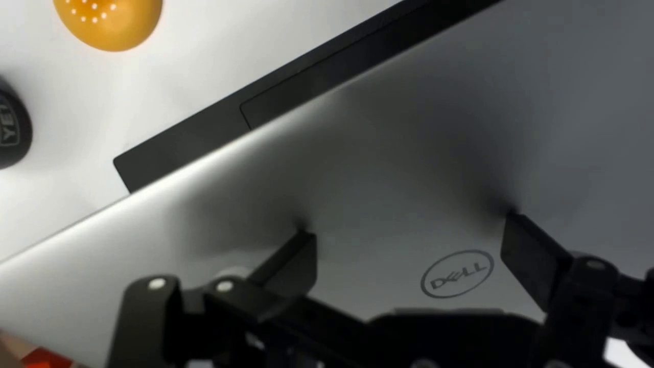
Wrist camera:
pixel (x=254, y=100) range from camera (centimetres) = 23.7
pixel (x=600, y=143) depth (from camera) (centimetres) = 14.1
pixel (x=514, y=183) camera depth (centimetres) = 14.5
